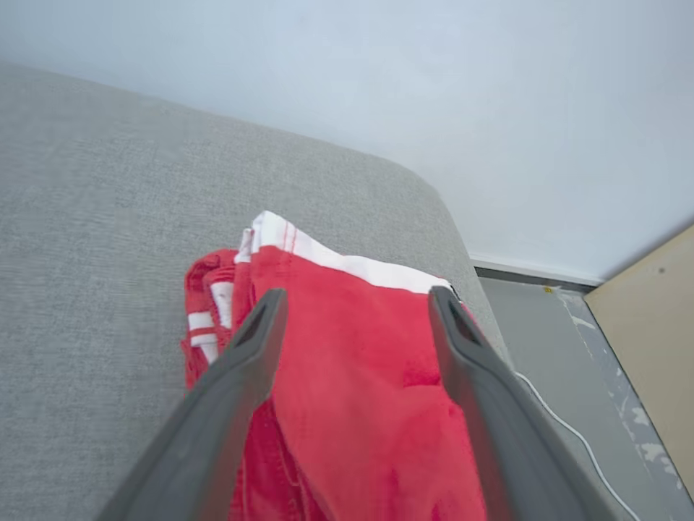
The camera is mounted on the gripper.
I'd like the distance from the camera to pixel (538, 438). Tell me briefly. 58 millimeters from the camera.
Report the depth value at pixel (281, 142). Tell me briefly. Roughly 368 millimeters from the viewpoint.
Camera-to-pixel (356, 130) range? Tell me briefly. I'd estimate 541 millimeters.
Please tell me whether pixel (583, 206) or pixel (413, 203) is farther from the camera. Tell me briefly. The more distant is pixel (583, 206).
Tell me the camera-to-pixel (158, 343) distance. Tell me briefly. It's roughly 191 millimeters from the lens.
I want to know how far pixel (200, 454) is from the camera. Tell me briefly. I'd estimate 61 millimeters.
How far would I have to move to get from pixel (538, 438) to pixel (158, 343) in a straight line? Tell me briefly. They're about 190 millimeters apart.
